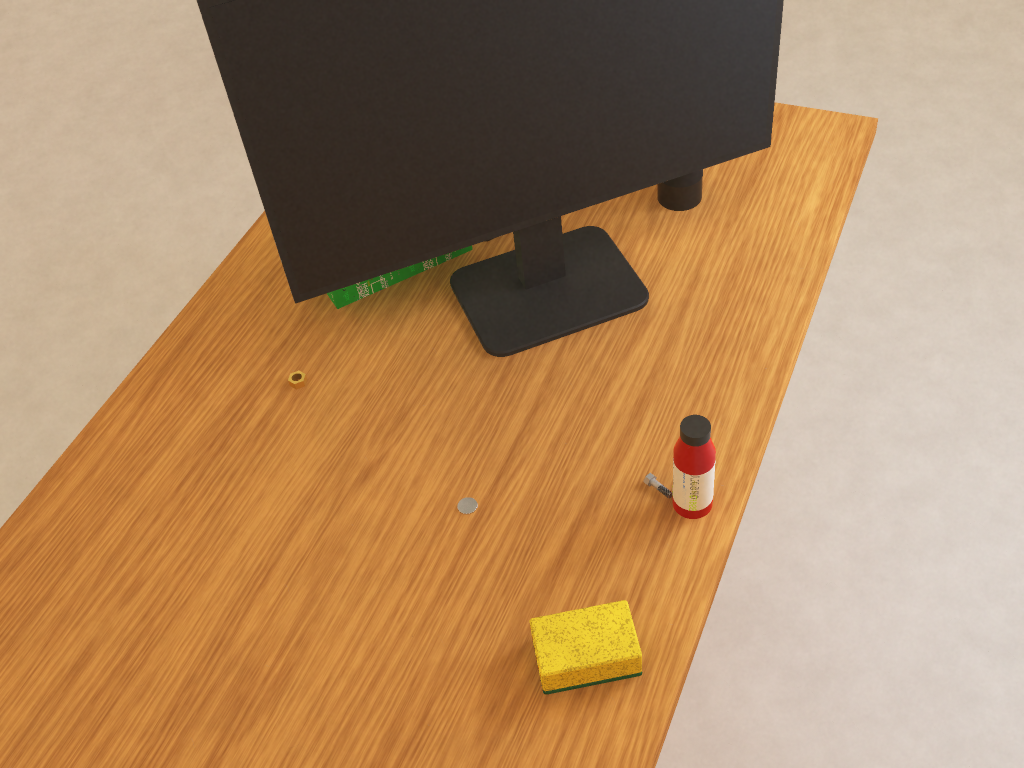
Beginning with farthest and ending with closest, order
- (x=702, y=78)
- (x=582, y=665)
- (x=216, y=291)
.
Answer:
(x=216, y=291) > (x=702, y=78) > (x=582, y=665)

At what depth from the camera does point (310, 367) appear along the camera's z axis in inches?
55.45

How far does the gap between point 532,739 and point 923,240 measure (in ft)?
5.71

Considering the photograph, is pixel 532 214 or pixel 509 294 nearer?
pixel 532 214

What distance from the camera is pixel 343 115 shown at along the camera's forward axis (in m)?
1.17

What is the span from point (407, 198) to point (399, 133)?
85 mm

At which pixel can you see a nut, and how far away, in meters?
[295, 377], 1.393 meters

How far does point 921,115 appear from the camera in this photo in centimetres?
272.3

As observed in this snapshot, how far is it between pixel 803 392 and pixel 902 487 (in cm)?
27.0

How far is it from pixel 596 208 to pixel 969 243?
3.965ft

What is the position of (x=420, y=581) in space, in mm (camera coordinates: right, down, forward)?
(-95, 204, 1187)

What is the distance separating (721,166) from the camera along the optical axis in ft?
5.23

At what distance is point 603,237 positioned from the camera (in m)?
1.50

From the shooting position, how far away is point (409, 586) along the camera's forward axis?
1.18 meters

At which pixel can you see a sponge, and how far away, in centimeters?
(586, 647), 107.5 centimeters

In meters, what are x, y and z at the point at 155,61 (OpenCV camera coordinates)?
(-0.997, -0.902, 3.208)

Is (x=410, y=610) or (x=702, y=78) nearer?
(x=410, y=610)

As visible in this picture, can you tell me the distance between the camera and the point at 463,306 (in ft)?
4.73

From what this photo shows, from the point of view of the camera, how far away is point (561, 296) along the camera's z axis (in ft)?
4.71
